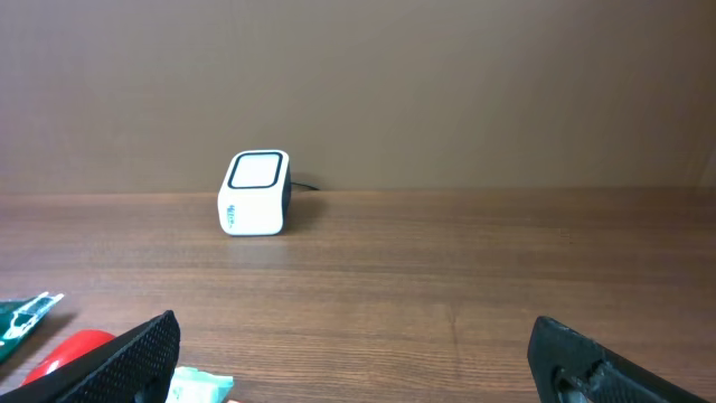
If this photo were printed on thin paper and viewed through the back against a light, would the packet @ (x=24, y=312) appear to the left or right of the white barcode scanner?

right

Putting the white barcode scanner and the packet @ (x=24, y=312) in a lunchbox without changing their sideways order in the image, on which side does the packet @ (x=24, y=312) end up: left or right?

left

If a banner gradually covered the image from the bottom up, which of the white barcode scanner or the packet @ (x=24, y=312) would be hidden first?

the packet

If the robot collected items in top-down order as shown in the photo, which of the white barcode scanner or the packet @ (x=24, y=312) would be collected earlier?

the white barcode scanner

